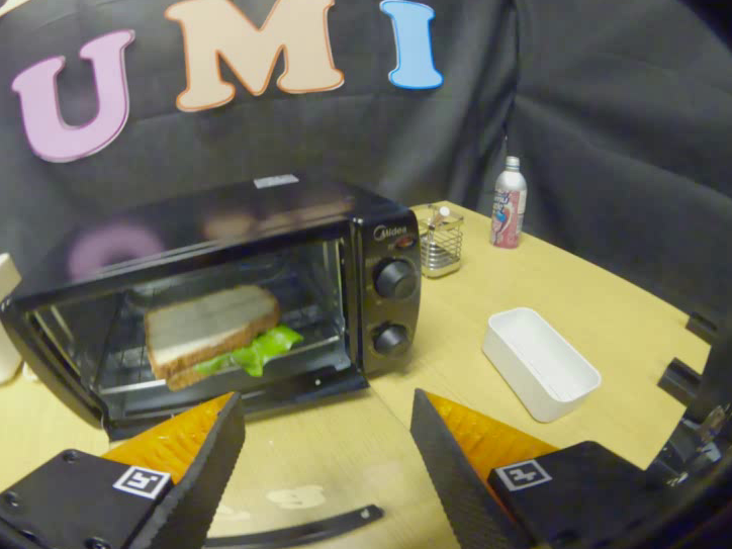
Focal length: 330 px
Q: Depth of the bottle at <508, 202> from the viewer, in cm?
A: The camera is 51.6 centimetres from the bottle at <508, 202>.
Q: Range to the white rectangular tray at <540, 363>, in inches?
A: 11.8 inches or so.
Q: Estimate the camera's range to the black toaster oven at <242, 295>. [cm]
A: Maybe 25.8 centimetres.
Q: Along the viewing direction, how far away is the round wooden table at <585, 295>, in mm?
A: Estimated at 444 millimetres.
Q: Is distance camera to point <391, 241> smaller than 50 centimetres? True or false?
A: true
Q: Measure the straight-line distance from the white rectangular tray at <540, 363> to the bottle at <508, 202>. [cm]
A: Around 33.0 centimetres.
